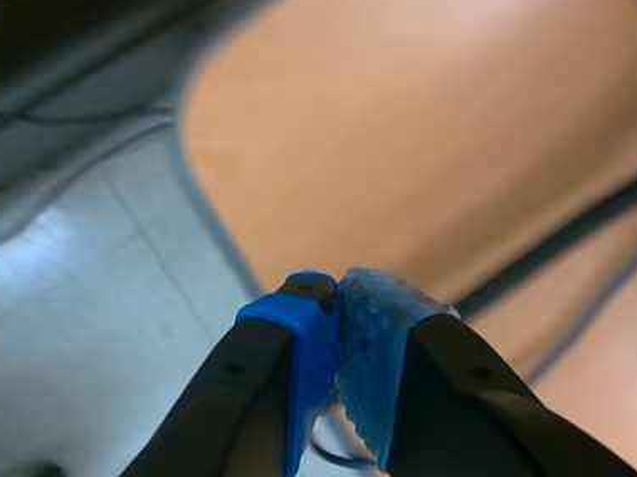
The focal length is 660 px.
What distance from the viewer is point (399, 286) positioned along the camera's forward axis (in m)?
0.121

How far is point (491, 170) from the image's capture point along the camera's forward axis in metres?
0.345

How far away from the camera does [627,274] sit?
0.357 metres

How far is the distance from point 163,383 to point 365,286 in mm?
1013

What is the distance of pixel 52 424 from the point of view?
106.4 centimetres

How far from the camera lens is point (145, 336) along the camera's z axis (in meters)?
1.061

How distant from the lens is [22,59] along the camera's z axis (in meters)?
0.489

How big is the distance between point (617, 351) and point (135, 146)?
821 mm

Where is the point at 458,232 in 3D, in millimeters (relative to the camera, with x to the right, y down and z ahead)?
(71, -3, 347)

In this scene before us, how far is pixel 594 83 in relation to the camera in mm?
345

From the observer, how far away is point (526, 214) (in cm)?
34.9

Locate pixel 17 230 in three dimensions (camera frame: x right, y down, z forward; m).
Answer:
(-0.477, -0.012, 1.022)

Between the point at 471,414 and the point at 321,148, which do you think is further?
the point at 321,148

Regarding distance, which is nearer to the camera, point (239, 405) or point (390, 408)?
point (239, 405)

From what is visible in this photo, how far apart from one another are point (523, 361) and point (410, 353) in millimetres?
279

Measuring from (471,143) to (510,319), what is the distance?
96 millimetres

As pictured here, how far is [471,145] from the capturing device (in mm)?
342

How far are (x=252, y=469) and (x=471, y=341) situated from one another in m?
0.037

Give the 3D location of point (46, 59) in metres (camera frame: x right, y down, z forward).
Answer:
(-0.208, -0.137, 0.498)

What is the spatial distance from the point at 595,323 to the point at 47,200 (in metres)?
0.880

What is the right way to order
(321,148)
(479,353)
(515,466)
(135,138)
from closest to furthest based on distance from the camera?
(515,466), (479,353), (321,148), (135,138)

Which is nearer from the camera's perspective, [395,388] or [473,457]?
[473,457]

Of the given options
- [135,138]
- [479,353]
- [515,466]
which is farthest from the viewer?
[135,138]
